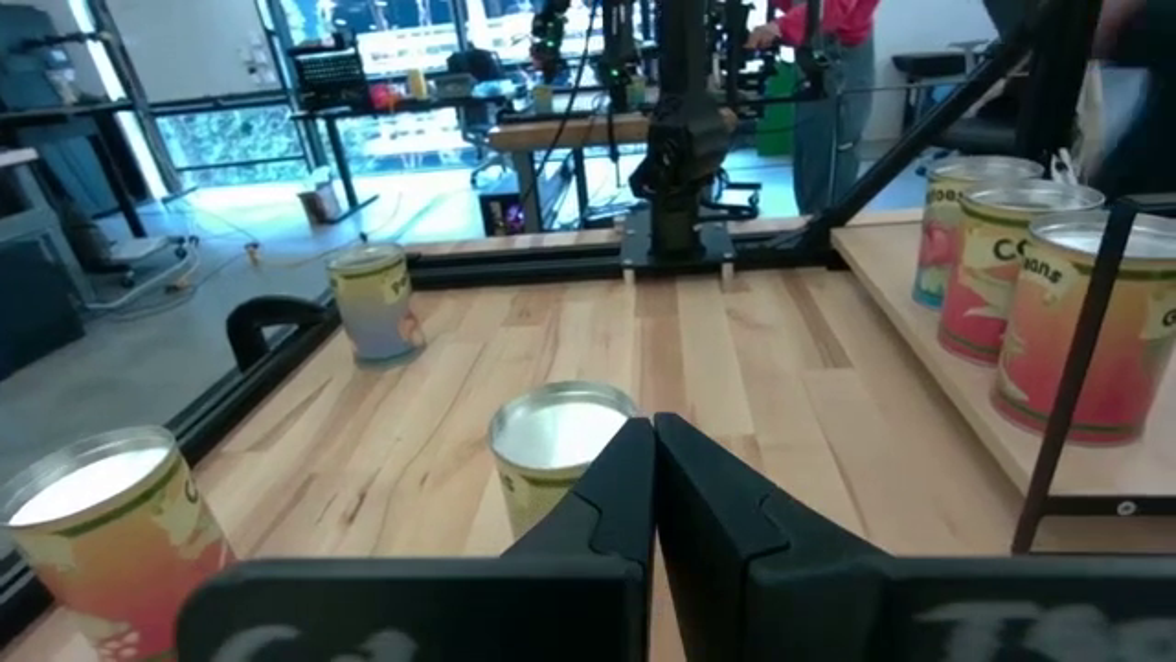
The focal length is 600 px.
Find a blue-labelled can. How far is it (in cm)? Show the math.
Location: (364, 267)
Opposite edges: (362, 245), (388, 360)
Size in the image = sqrt((388 - 362)**2 + (360 - 245)**2) = 118 px
Real size ~ 10.4 cm
Distance from the camera = focal length * real size / size in the image = 600 * 10.4 / 118 = 52.9 cm
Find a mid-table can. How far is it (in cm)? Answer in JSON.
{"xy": [1002, 208], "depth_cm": 32.7}
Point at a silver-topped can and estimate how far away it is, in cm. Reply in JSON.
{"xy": [554, 429], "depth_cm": 26.3}
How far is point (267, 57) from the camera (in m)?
3.952
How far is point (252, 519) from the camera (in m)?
0.372
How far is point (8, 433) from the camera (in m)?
2.145
